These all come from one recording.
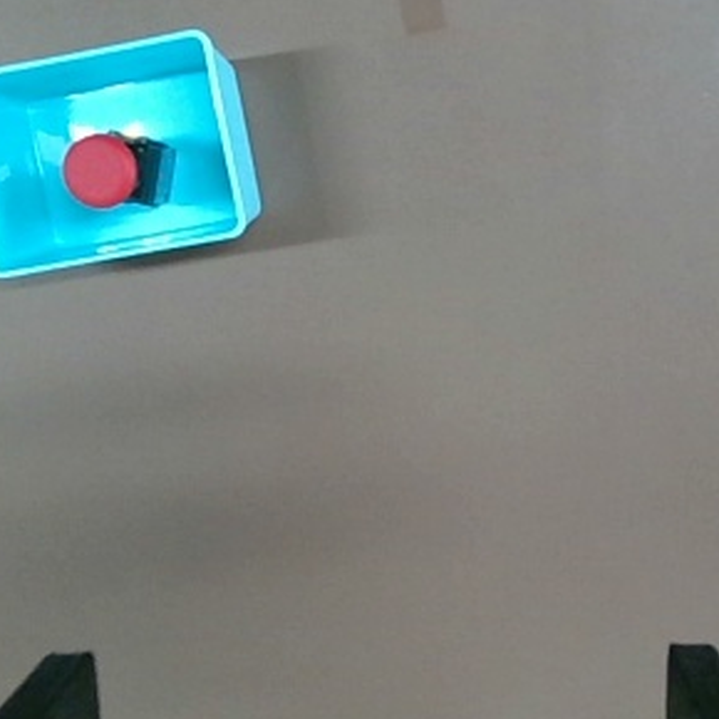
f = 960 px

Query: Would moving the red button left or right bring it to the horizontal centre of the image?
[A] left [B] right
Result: B
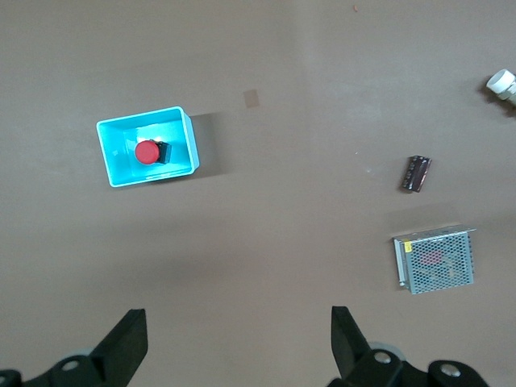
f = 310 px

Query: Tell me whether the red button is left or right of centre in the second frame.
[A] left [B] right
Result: A
